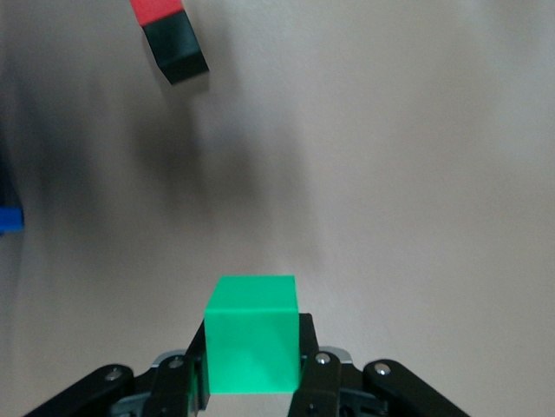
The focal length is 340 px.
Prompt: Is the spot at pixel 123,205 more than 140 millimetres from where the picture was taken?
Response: Yep.

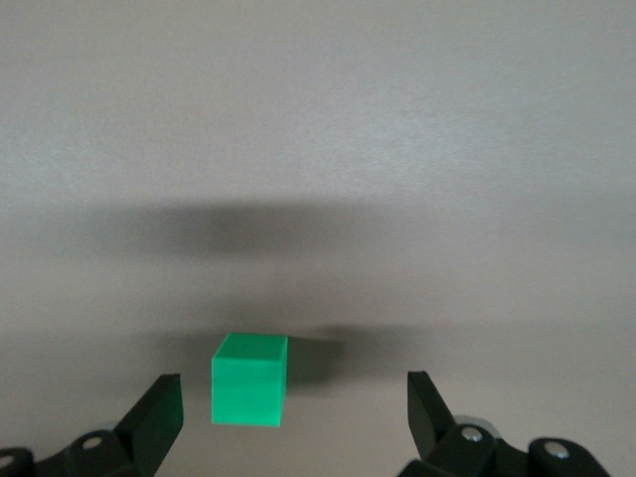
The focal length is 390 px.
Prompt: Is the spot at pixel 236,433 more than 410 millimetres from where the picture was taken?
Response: Nope.

